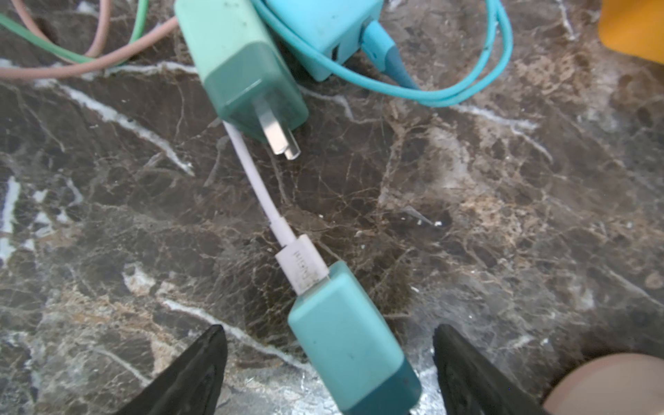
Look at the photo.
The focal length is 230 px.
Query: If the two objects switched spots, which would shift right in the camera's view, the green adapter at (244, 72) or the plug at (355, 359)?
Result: The green adapter.
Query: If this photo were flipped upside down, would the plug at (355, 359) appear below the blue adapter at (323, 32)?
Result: No.
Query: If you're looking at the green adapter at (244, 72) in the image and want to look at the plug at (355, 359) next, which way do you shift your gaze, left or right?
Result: Right.
